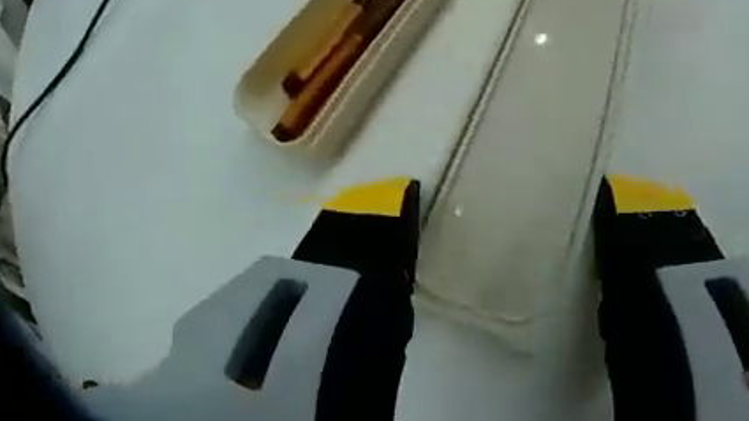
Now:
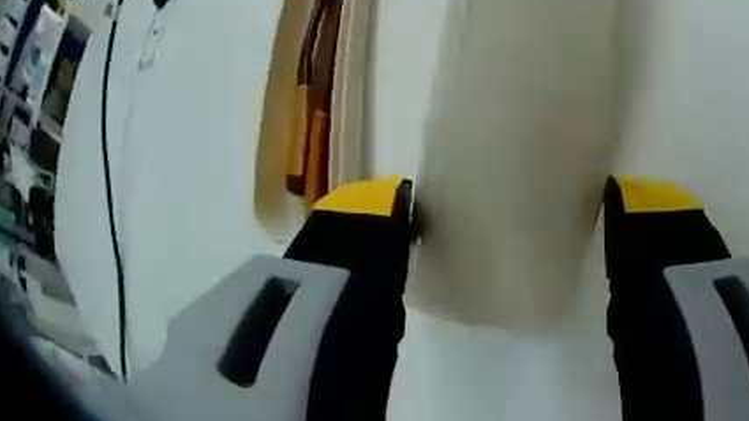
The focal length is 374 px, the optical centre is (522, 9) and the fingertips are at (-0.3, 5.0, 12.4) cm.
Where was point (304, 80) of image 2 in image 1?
[361, 1]
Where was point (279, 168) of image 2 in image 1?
[287, 62]
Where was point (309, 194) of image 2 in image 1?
[301, 100]
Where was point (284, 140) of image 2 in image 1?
[308, 42]
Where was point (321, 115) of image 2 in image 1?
[358, 40]
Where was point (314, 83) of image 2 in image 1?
[369, 11]
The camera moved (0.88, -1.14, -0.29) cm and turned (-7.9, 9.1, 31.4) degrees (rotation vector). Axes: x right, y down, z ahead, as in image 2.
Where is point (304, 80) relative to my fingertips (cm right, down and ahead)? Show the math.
Match in image 1: (361, 1)
Lens distortion: too large to triangulate
Depth ≈ 16.0 cm
Right of the camera ≈ -10.8 cm
Down from the camera ≈ 3.5 cm
Offset = (right, down, depth) - fingertips = (-10.8, 3.5, 16.0) - (-0.3, 5.0, 12.4) = (-10.5, -1.5, 3.6) cm
Between the fingers? no
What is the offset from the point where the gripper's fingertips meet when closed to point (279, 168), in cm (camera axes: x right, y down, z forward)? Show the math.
Match in image 1: (287, 62)
Lens distortion: too large to triangulate
Depth ≈ 13.5 cm
Right of the camera ≈ -11.3 cm
Down from the camera ≈ 7.3 cm
Offset = (right, down, depth) - fingertips = (-11.3, 7.3, 13.5) - (-0.3, 5.0, 12.4) = (-11.0, 2.3, 1.1) cm
Between the fingers? no
